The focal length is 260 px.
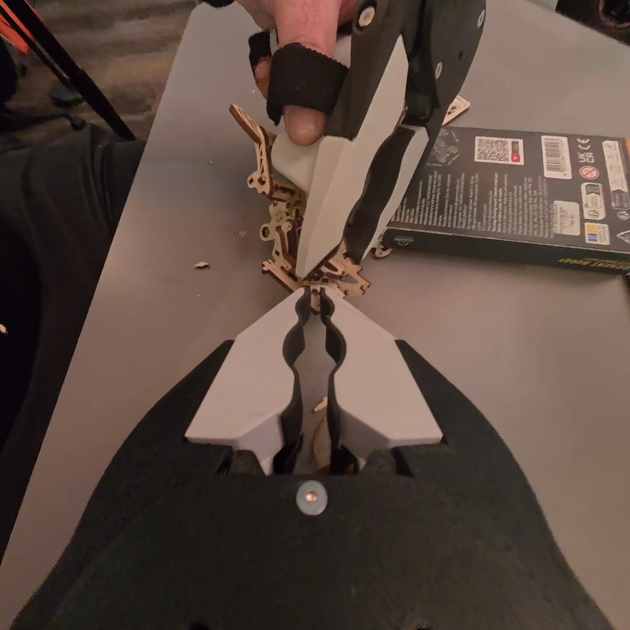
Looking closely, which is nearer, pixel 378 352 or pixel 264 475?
pixel 264 475

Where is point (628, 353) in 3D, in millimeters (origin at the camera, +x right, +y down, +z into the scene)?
(188, 23, 159)

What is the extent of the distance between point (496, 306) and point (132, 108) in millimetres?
1933

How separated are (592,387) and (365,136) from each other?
0.190 meters

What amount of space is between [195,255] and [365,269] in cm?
14.0

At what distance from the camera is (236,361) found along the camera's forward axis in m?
0.085

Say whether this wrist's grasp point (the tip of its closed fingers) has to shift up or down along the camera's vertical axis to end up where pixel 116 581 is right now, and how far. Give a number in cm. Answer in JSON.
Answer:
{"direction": "down", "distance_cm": 5.5}

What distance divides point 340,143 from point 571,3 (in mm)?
109

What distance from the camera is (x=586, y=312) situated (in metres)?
0.169

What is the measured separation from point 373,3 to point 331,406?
137mm

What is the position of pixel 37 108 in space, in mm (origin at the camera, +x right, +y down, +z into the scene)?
(-1529, -1140, 1458)

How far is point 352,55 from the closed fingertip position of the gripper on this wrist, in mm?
99

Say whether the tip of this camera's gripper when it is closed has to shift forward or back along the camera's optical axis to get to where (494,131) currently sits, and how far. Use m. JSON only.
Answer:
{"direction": "forward", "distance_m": 0.036}

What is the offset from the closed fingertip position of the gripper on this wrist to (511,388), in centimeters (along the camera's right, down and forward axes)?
(11.9, 6.0, 0.9)

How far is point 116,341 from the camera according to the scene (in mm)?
203

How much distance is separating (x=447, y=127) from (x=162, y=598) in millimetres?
266

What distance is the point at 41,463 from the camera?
18.0 cm

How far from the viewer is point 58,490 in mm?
173

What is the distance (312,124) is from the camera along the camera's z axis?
0.120 m

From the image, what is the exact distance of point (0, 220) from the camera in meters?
0.234

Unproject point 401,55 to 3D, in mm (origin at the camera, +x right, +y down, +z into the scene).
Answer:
(34, -103, 105)

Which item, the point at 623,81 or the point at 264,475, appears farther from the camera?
the point at 623,81

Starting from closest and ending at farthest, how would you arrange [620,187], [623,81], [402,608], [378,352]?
[402,608] → [378,352] → [620,187] → [623,81]

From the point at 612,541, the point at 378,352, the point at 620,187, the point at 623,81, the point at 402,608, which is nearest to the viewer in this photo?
the point at 402,608

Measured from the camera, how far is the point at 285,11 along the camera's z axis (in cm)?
11.1

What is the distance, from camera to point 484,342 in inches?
6.74
